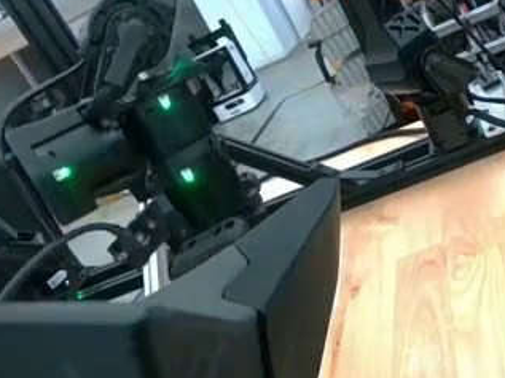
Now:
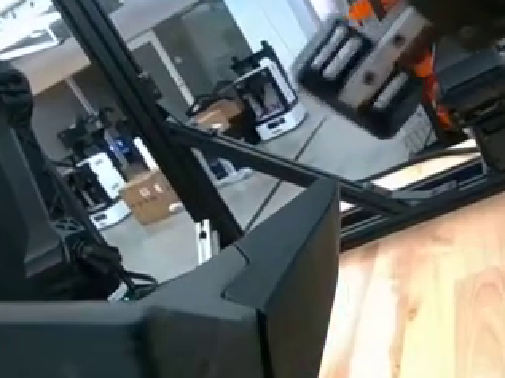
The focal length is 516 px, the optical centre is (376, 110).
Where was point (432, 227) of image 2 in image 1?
[378, 206]
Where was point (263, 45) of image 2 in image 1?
[221, 24]
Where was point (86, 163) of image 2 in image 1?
hidden
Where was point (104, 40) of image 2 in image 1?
[40, 17]
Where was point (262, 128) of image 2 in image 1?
[219, 108]
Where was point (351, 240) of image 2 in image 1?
hidden
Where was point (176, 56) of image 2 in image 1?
hidden
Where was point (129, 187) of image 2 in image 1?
hidden
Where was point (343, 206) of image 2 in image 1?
[292, 186]
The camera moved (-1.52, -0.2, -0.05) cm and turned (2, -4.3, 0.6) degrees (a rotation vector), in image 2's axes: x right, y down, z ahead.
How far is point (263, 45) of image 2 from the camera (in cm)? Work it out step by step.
Match in image 1: (221, 24)
Lens distortion: small
Corrected for the turn = (221, 24) rotated by (-2, 4.3, -0.6) degrees = (262, 45)
Shift in x = 262 − 263 = -1 px, too small to triangulate
Estimated depth ≈ 525.5 cm
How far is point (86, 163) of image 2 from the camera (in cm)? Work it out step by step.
Match in image 1: hidden, so can't triangulate
Estimated depth ≈ 489.3 cm
